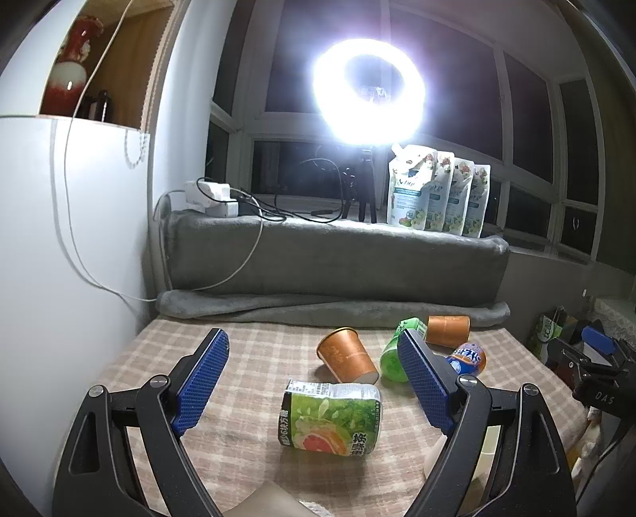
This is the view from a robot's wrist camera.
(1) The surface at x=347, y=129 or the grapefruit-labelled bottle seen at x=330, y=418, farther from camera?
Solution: the surface at x=347, y=129
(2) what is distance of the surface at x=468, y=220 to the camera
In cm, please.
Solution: around 59.3 centimetres
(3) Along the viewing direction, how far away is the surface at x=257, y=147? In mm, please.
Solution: around 1137 millimetres
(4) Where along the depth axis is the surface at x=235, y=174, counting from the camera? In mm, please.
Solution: around 1105 millimetres
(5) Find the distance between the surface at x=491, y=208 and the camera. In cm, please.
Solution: around 124.3 centimetres
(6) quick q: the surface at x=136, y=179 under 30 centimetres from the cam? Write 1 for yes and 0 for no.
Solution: 0
